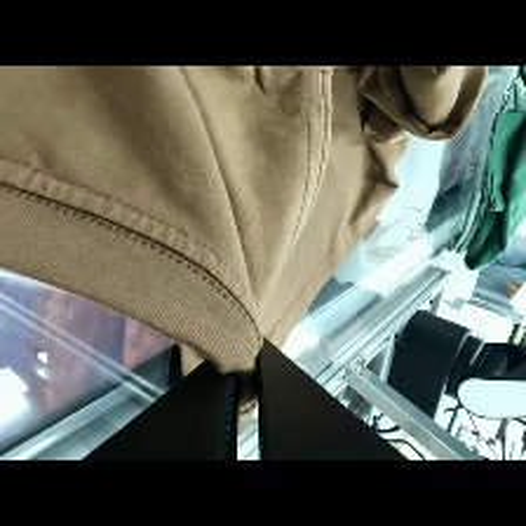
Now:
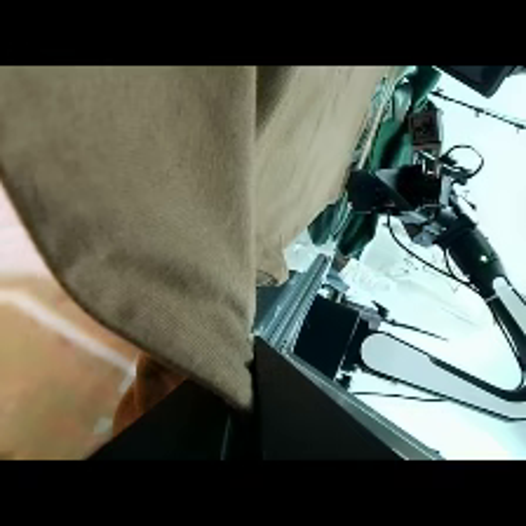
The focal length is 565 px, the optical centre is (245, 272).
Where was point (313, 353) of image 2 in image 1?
[407, 377]
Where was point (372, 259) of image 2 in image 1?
out of view
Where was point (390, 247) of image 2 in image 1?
out of view
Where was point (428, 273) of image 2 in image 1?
out of view
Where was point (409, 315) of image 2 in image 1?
out of view
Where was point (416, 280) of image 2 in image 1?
out of view
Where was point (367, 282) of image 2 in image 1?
out of view
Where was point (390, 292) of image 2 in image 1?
out of view
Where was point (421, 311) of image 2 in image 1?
out of view
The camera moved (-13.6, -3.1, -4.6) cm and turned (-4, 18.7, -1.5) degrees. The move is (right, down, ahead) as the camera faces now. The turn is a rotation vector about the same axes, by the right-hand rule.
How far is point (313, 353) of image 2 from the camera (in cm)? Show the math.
In image 1: (407, 377)
Lens distortion: small
With the camera's turn undone = (407, 377) rotated by (4, -18.7, 1.5) degrees = (215, 335)
Shift in x = 215 − 313 = -98 px
Pixels from centre = 215 − 245 = -30 px
Depth = (focal length × move right − pixels from centre × move ahead) ÷ shift = (565 × (-13.6) − (-30) × (-4.6)) ÷ (-98) = (-7684 − 138) ÷ (-98) = -7822 ÷ (-98) = 79.8 cm
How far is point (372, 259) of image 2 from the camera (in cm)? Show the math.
In image 1: out of view, so can't triangulate
Depth ≈ 234.1 cm
